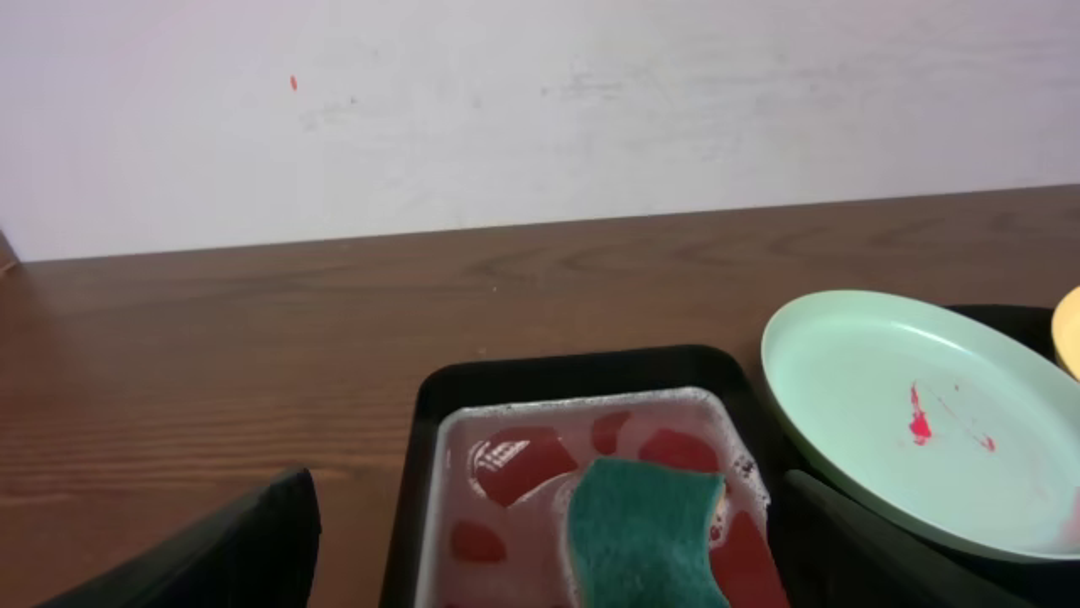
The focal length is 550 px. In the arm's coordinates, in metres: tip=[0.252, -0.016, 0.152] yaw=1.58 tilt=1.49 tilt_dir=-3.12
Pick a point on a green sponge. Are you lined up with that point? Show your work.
Green sponge: at (643, 504)
Where the gripper would land if it went straight down: below the picture
Gap right in the picture ≈ 0.039 m
Gap up in the picture ≈ 0.103 m
Picture right, in the arm's axes = (cos(yaw), sin(yaw)) = (cos(1.58), sin(1.58)) = (-0.009, 1.000)
Picture up, in the arm's axes = (-sin(yaw), cos(yaw)) = (-1.000, -0.009)
Move = gap right · picture right + gap up · picture up = 0.039 · (-0.009, 1.000) + 0.103 · (-1.000, -0.009) = (-0.103, 0.038) m
Goal = tip + move = (0.252, -0.016) + (-0.103, 0.038) = (0.149, 0.022) m
Length of the move = √((-0.103)² + 0.038²) = 0.110 m
Lined up (within 0.02 m)? 0.110 ≥ 0.02, so no
